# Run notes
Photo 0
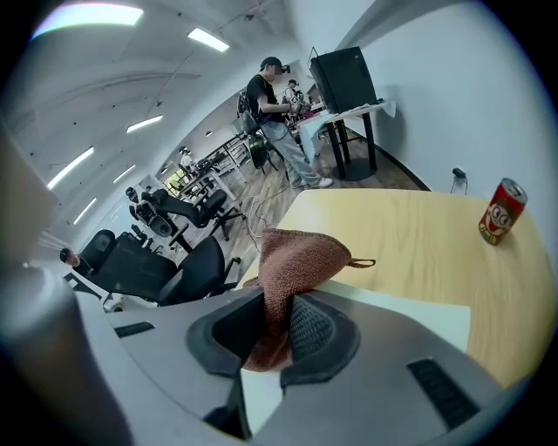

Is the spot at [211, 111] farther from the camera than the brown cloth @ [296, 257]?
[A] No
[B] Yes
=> B
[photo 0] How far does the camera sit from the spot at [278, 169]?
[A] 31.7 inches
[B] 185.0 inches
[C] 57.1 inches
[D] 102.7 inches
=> D
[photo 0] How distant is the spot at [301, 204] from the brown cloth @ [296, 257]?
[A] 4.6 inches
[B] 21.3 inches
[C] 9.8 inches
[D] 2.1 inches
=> C
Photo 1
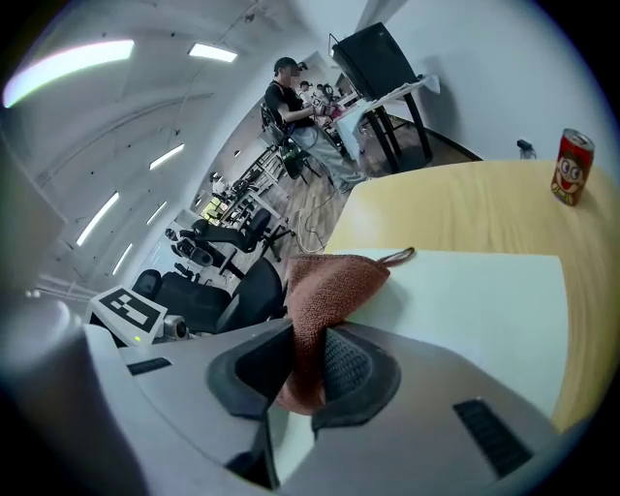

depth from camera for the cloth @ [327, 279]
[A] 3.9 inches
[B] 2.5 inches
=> A
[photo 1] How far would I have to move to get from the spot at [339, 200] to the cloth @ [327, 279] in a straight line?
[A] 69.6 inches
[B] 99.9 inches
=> A
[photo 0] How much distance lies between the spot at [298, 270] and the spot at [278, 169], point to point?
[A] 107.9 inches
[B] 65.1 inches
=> A
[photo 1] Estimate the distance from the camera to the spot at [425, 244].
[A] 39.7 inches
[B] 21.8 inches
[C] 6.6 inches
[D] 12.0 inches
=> C
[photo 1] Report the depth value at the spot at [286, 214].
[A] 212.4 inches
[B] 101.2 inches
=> B
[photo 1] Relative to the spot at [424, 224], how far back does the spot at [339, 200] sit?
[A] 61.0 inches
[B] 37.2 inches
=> A
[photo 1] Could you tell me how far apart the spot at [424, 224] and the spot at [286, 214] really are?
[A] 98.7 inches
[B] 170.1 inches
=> A
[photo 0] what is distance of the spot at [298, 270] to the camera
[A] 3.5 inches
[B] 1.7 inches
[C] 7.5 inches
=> A
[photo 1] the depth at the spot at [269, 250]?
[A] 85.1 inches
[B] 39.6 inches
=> A
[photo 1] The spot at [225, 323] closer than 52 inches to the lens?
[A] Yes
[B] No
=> A
